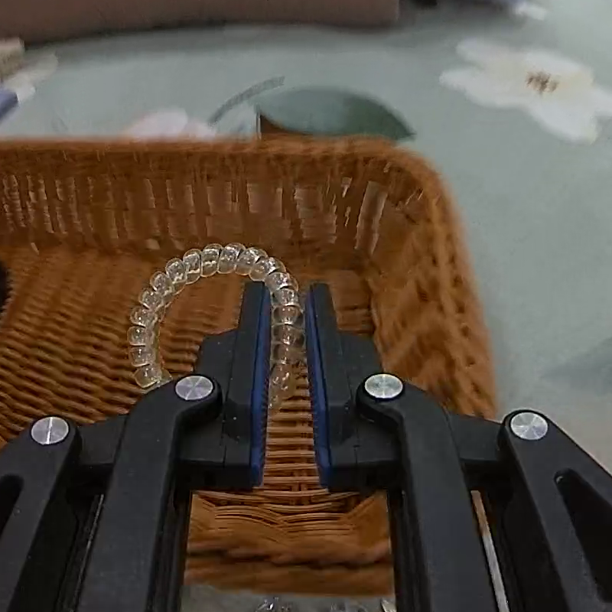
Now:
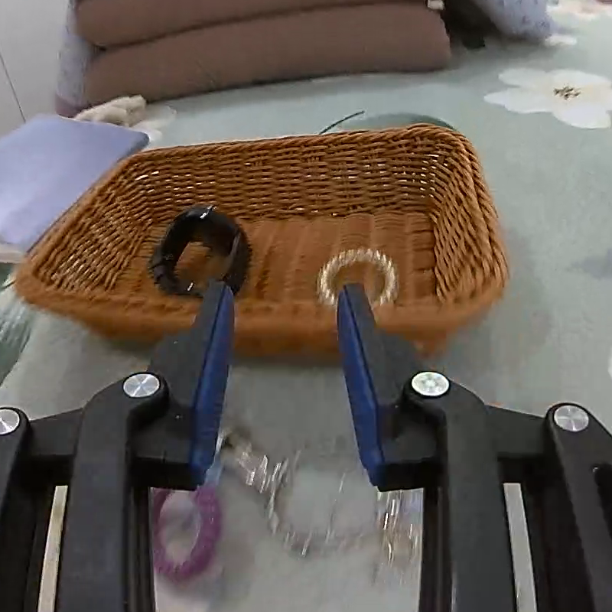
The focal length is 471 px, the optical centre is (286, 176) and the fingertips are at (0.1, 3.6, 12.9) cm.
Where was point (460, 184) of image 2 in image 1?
[422, 246]
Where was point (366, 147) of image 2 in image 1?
[280, 165]
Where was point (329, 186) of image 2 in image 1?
[220, 217]
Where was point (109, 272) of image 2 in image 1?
out of view
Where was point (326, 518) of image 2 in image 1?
out of view
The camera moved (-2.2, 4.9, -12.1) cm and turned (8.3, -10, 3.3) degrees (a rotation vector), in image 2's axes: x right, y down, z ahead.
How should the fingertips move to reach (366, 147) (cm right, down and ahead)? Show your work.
Match in image 1: (280, 165)
Lens distortion: small
Corrected for the turn = (280, 165) rotated by (-8.3, 10, -3.3) degrees = (365, 232)
Disparity in y = 232 − 147 = 85 px
Pixels from centre = 232 − 176 = 56 px
Depth = (focal length × move down − pixels from centre × move ahead) ÷ disparity = (471 × 4.9 − 56 × (-12.1)) ÷ 85 = (2307.9 − (-677.6)) ÷ 85 = 2985.5 ÷ 85 = 35.1 cm
Right of the camera = (x − centre x) × depth ÷ focal length = (366 − 286) × 35.1 ÷ 471 = 6.0 cm
Down from the camera = (y − centre y) × depth ÷ focal length = (147 − 176) × 35.1 ÷ 471 = -2.2 cm
Offset = (right, down, depth) − fingertips = (6.0, -2.2, 35.1) − (0.1, 3.6, 12.9) = (5.9, -5.8, 22.2) cm
Would closing now pinch that exact spot? no
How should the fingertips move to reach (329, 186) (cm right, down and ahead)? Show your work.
Match in image 1: (220, 217)
Lens distortion: small
Corrected for the turn = (220, 217) rotated by (-8.3, 10, -3.3) degrees = (307, 288)
Disparity in y = 288 − 186 = 102 px
Pixels from centre = 288 − 176 = 112 px
Depth = (focal length × move down − pixels from centre × move ahead) ÷ disparity = (471 × 4.9 − 112 × (-12.1)) ÷ 102 = (2307.9 − (-1355.2)) ÷ 102 = 3663.1 ÷ 102 = 35.9 cm
Right of the camera = (x − centre x) × depth ÷ focal length = (329 − 286) × 35.9 ÷ 471 = 3.3 cm
Down from the camera = (y − centre y) × depth ÷ focal length = (186 − 176) × 35.9 ÷ 471 = 0.8 cm
Offset = (right, down, depth) − fingertips = (3.3, 0.8, 35.9) − (0.1, 3.6, 12.9) = (3.2, -2.8, 23.0) cm
Would closing now pinch that exact spot? no
